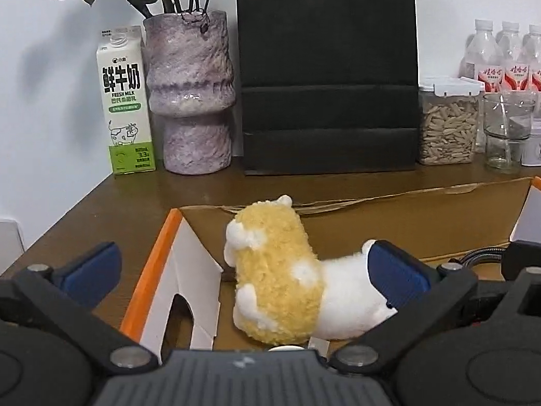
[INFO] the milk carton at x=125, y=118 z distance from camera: 591 millimetres
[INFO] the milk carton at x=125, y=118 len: 233 millimetres
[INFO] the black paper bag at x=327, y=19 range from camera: 507 millimetres
